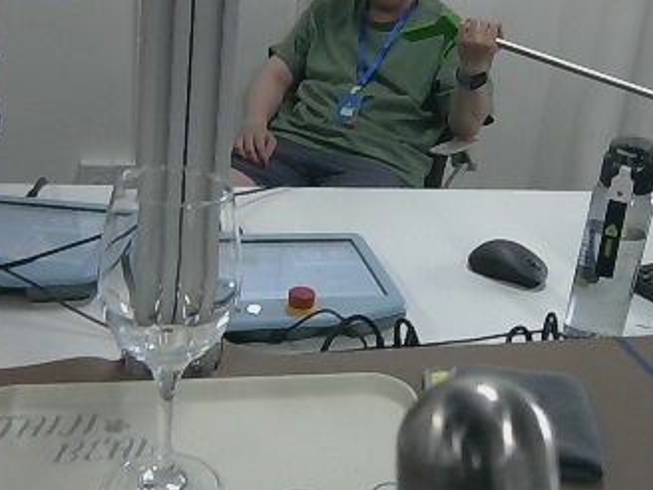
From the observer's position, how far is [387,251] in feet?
4.087

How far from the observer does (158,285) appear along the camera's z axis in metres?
0.500

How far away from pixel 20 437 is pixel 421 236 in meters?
0.783

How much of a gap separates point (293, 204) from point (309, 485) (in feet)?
2.679

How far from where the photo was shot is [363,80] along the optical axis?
7.789ft

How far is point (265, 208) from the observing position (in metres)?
1.351

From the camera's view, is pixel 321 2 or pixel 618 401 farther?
pixel 321 2

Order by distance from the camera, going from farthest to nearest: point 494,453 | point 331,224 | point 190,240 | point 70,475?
point 331,224 → point 70,475 → point 190,240 → point 494,453

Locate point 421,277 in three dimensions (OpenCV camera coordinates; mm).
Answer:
(121, 42, 1180)

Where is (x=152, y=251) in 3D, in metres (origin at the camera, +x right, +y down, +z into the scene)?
(-0.091, 0.004, 0.499)

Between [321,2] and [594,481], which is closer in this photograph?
[594,481]

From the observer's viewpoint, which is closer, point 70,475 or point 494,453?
point 494,453

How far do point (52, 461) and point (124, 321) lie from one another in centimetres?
14.6

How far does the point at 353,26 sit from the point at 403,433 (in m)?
2.370

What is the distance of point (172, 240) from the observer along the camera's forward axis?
497 mm

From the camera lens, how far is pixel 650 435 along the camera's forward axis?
2.250ft

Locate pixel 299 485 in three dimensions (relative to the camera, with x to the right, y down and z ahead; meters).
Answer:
(-0.017, 0.153, 0.594)

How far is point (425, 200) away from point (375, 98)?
93.1 centimetres

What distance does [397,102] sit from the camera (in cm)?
234.4

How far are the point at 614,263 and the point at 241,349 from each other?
456mm

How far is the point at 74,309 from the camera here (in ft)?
3.240

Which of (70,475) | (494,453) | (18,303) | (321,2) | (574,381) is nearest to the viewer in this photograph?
(494,453)

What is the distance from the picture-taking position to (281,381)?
0.692 meters
